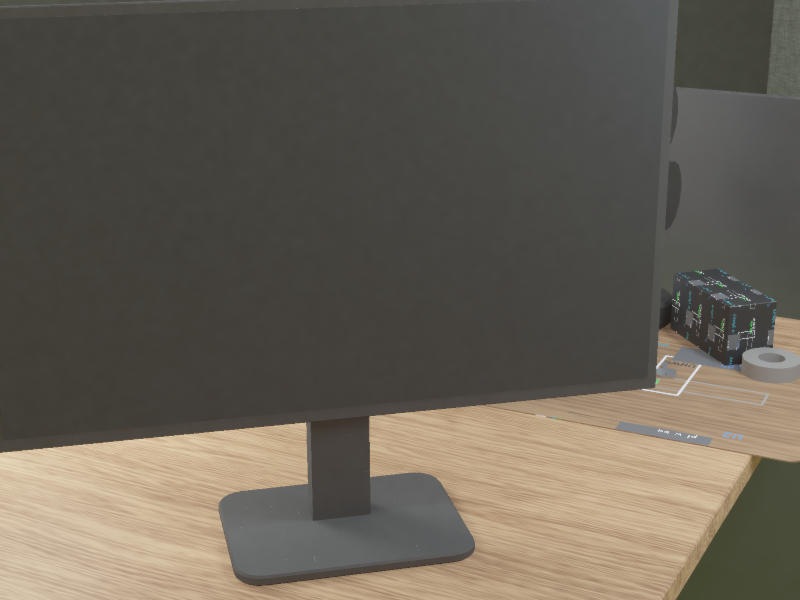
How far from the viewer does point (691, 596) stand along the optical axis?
218.9cm

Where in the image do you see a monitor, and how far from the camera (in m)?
(326, 235), 1.209 m

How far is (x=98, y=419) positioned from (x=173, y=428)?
0.066 m

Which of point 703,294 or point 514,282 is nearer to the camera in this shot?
point 514,282

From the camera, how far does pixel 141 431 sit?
1227mm

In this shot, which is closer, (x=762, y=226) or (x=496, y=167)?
(x=496, y=167)

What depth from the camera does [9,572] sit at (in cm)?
123.8

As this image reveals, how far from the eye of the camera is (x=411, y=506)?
1.332 m

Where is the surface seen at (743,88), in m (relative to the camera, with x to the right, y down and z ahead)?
(1.359, -0.837, 5.523)

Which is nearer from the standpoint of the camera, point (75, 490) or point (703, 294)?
point (75, 490)

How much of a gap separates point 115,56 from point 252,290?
23.0 centimetres

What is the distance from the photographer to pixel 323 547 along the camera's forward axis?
1258 millimetres

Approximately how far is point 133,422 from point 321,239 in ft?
0.755

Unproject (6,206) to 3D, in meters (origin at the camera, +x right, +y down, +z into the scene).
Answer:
(-0.321, -0.076, 1.138)

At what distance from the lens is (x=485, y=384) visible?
4.236ft

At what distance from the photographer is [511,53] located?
1196 millimetres

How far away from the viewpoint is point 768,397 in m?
1.601

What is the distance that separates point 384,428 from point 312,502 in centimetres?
24.1
